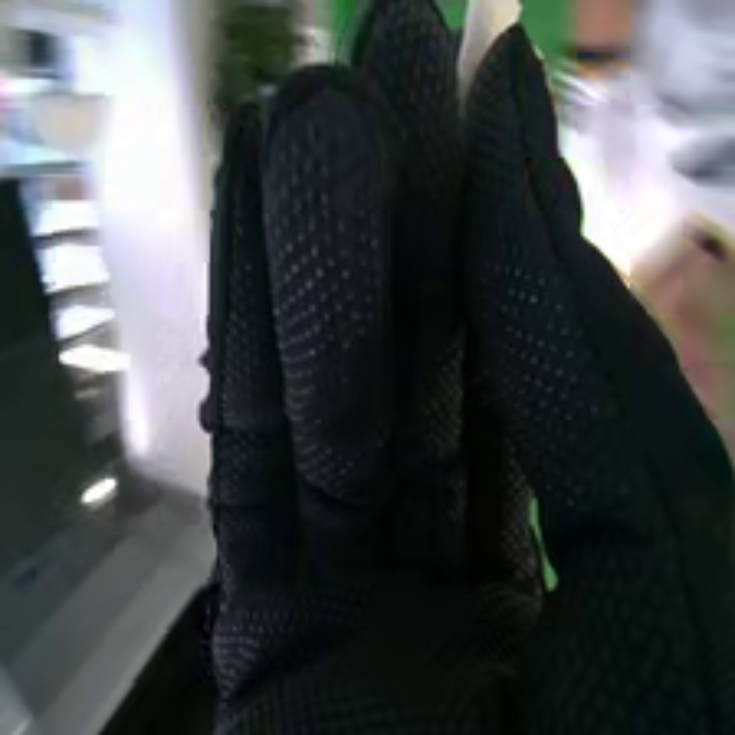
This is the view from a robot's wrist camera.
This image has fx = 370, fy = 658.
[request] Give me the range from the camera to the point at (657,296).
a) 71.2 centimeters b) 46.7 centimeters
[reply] a)
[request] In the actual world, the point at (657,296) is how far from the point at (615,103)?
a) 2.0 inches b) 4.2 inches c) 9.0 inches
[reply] c)
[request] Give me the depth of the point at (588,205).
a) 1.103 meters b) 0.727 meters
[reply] b)
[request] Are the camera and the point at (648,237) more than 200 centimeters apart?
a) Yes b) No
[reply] b)
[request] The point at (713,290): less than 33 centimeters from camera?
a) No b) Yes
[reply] a)
